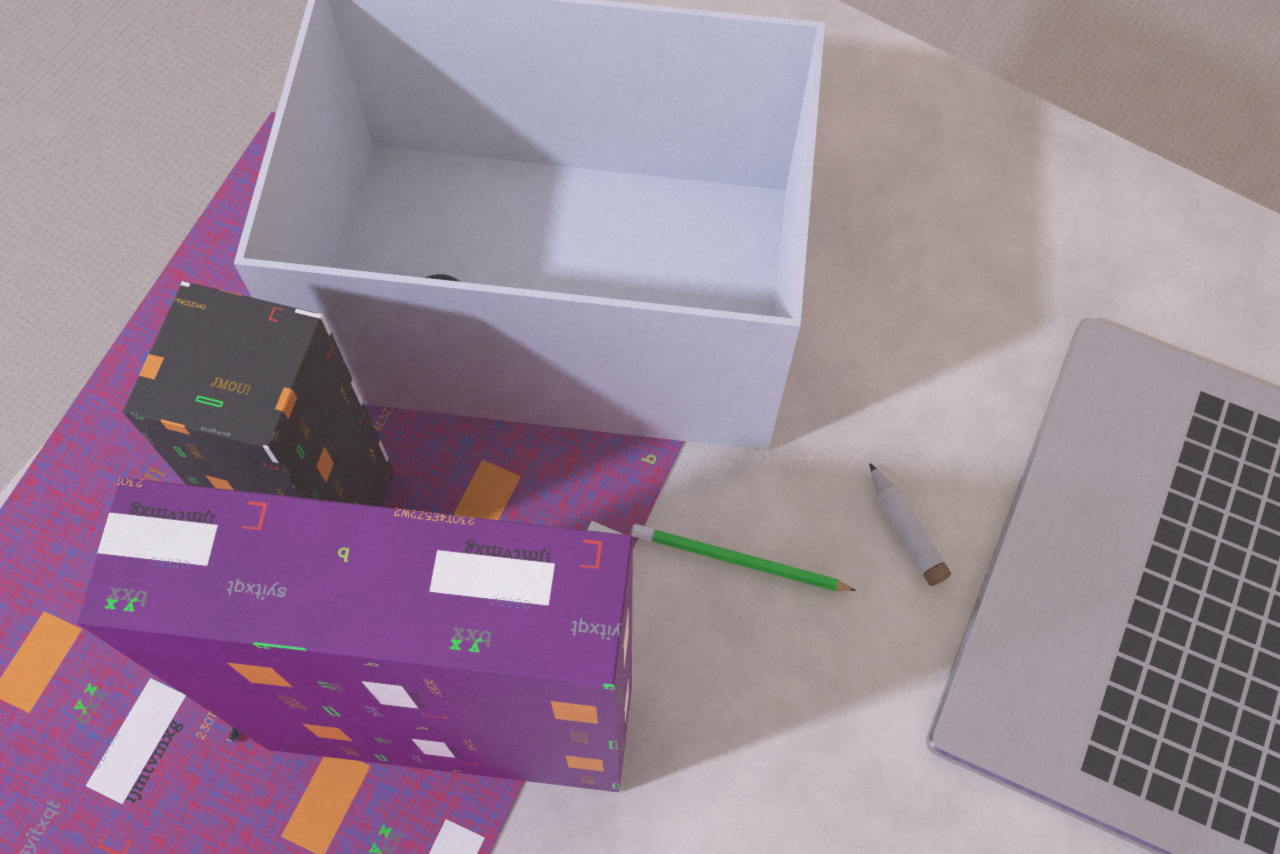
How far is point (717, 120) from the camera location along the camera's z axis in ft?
2.77

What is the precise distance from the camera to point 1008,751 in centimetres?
74.8

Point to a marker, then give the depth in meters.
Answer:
(910,529), 0.798 meters

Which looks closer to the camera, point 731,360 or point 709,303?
point 731,360

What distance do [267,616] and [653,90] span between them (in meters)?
0.46

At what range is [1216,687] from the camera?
763 mm

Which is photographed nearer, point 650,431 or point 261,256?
point 261,256

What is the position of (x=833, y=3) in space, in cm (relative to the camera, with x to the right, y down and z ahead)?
(14.5, -31.8, 97.9)

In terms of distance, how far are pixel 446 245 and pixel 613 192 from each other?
0.398 ft

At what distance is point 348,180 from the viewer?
2.848 feet

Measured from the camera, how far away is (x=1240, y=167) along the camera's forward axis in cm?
194.5

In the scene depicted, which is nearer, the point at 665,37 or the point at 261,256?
the point at 261,256

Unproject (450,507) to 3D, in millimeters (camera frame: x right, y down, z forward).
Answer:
(-119, 50, 815)

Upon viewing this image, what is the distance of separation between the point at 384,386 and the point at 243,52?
1401mm

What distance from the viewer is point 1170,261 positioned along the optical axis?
2.927 ft

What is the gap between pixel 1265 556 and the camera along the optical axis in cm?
79.6

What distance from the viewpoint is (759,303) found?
871 mm

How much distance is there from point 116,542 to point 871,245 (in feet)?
1.83
